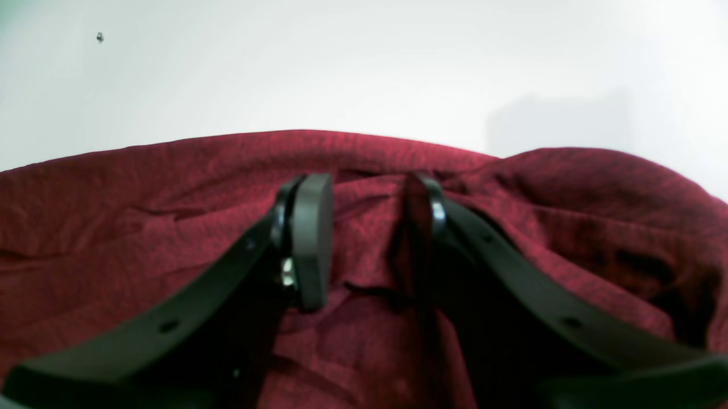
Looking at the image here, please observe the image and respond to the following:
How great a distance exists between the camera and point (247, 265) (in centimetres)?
7.2

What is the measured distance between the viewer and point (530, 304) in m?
0.06

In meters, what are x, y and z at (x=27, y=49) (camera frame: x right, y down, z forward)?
(-0.188, -0.087, 0.169)

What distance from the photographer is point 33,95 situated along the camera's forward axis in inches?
6.76

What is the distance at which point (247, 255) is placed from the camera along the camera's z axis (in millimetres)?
75

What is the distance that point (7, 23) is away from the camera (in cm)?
16.8

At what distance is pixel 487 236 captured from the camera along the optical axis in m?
0.08

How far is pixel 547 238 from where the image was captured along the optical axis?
12.2cm

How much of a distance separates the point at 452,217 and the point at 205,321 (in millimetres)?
63

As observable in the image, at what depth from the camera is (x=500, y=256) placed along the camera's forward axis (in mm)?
71

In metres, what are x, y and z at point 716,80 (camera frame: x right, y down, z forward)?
(0.149, -0.053, 0.129)

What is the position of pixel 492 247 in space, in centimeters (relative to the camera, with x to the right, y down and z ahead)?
(3.0, 1.0, 7.4)

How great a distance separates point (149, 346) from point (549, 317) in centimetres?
6.8

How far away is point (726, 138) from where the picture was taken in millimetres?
127
